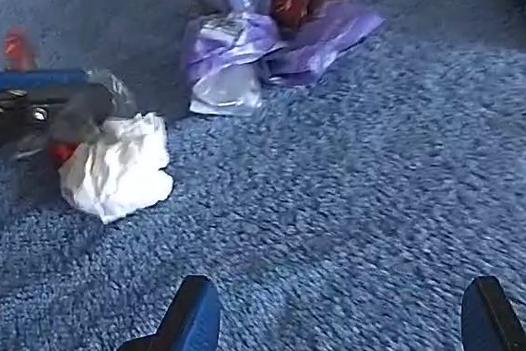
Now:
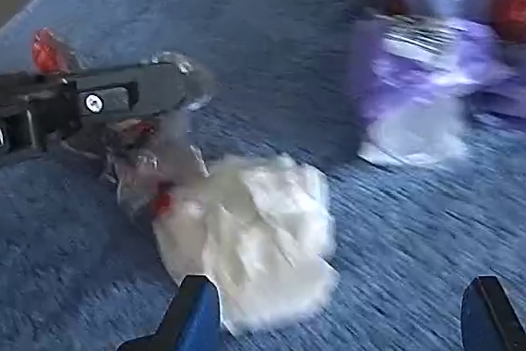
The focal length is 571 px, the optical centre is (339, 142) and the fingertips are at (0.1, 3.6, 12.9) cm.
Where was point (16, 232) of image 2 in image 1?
out of view
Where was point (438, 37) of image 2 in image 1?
[235, 25]
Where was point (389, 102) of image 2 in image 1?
[204, 69]
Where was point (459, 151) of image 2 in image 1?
[256, 102]
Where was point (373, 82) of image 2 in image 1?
[194, 58]
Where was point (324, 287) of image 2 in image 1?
[164, 188]
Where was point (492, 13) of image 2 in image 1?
[273, 8]
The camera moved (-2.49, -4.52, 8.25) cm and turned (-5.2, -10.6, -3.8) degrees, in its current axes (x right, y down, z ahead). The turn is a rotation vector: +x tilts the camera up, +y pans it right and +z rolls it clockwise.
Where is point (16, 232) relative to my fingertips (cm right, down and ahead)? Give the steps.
Match in image 1: out of view, so can't triangulate
Depth by eye ≈ 20.8 cm
Right of the camera ≈ -13.5 cm
Down from the camera ≈ 3.8 cm
From the fingertips = (right, down, depth) − fingertips = (-13.5, 3.8, 20.8) − (0.1, 3.6, 12.9) = (-13.6, 0.2, 7.9) cm
Would closing now pinch that exact spot? no
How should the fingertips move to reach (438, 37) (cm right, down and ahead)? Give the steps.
Match in image 1: (235, 25)
Lens distortion: small
Corrected for the turn = (235, 25) rotated by (5.2, 10.6, 3.8) degrees = (350, -31)
Shift in x = 350 − 438 = -88 px
Pixels from centre = 350 − 339 = 11 px
Depth = (focal length × move right − pixels from centre × move ahead) ÷ shift = (571 × (-2.49) − 11 × 8.25) ÷ (-88) = (-1421.79 − 90.75) ÷ (-88) = -1512.54 ÷ (-88) = 17.2 cm
Right of the camera = (x − centre x) × depth ÷ focal length = (438 − 339) × 17.2 ÷ 571 = 3.0 cm
Down from the camera = (y − centre y) × depth ÷ focal length = (37 − 142) × 17.2 ÷ 571 = -3.2 cm
From the fingertips = (right, down, depth) − fingertips = (3.0, -3.2, 17.2) − (0.1, 3.6, 12.9) = (2.9, -6.8, 4.3) cm
Would closing now pinch that exact spot? no
